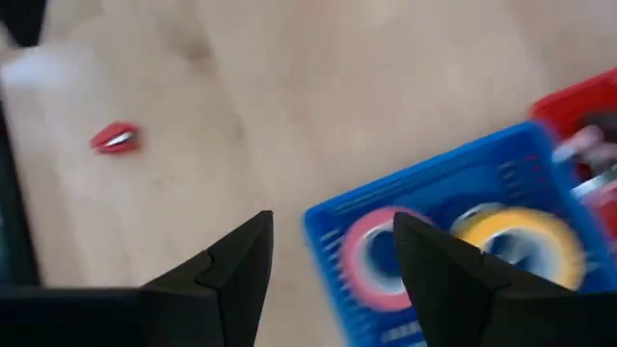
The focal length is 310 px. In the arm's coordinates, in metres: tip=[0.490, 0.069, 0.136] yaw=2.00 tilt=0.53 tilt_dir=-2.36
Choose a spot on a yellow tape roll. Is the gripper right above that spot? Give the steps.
Yellow tape roll: at (522, 240)
Spot straight below the gripper: (352, 221)
Gap right in the image ≈ 0.098 m
Gap up in the image ≈ -0.011 m
Image right, in the arm's axes = (cos(yaw), sin(yaw)) = (cos(2.00), sin(2.00)) = (-0.416, 0.909)
Image up, in the arm's axes = (-sin(yaw), cos(yaw)) = (-0.909, -0.416)
Move = gap right × image right + gap up × image up = 0.098 × (-0.416, 0.909) + (-0.011) × (-0.909, -0.416) = (-0.031, 0.094) m
New position = tip + move = (0.490, 0.069) + (-0.031, 0.094) = (0.459, 0.163) m
Distance to move = √((-0.031)² + 0.094²) = 0.099 m
Lined up (within 0.02 m)? 0.099 ≥ 0.02, so no
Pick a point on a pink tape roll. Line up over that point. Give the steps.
Pink tape roll: at (371, 255)
Spot straight below the gripper: (352, 221)
Gap right in the image ≈ 0.011 m
Gap up in the image ≈ -0.022 m
Image right, in the arm's axes = (cos(yaw), sin(yaw)) = (cos(2.00), sin(2.00)) = (-0.416, 0.909)
Image up, in the arm's axes = (-sin(yaw), cos(yaw)) = (-0.909, -0.416)
Move = gap right × image right + gap up × image up = 0.011 × (-0.416, 0.909) + (-0.022) × (-0.909, -0.416) = (0.015, 0.019) m
New position = tip + move = (0.490, 0.069) + (0.015, 0.019) = (0.505, 0.088) m
Distance to move = √(0.015² + 0.019²) = 0.024 m
Lined up before the move (within 0.02 m)? 0.024 ≥ 0.02, so no
